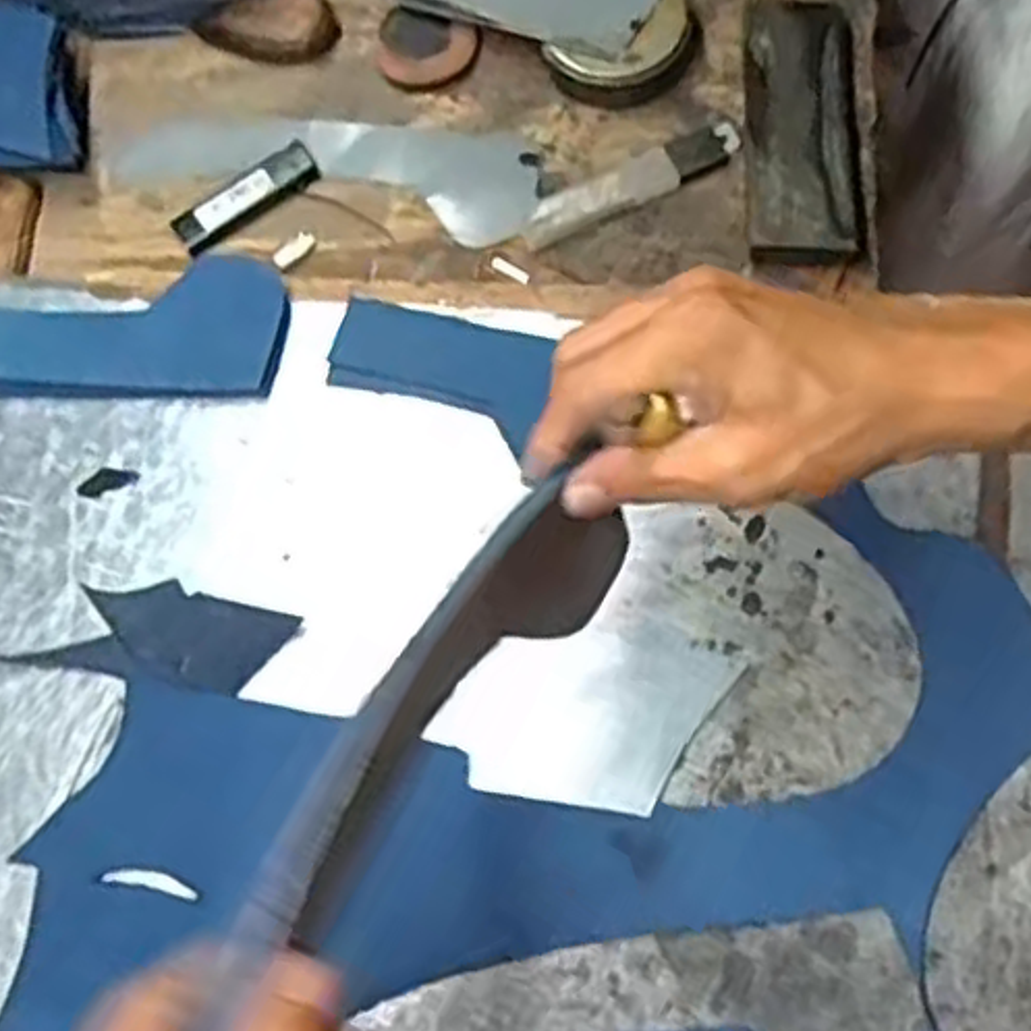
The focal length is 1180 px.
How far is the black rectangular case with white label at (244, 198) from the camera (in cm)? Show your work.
Opposite edges: (177, 240), (313, 156)
Real size ≈ 8.2 cm
Size in the image = √((313 - 177)² + (240 - 156)²) = 160 px
Distance from the camera = focal length × real size / size in the image = 1180 × 8.2 / 160 = 60.5 cm
